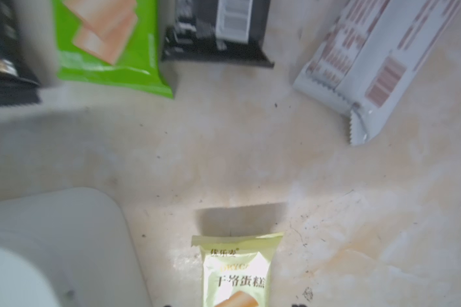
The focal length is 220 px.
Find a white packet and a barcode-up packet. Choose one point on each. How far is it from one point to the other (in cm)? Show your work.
White packet: at (378, 44), depth ~ 10.4 cm
Barcode-up packet: at (224, 21), depth ~ 9.5 cm
Gap across the image ~ 7.3 cm
Depth gap = 10.4 - 9.5 = 0.9 cm
Straight-line distance = sqrt(gap across the image**2 + depth gap**2) = sqrt(7.3**2 + 0.9**2) = 7.4 cm
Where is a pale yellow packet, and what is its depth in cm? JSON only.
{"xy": [236, 285], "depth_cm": 13.4}
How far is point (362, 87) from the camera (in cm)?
10.9
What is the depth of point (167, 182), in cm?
12.9
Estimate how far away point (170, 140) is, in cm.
12.3
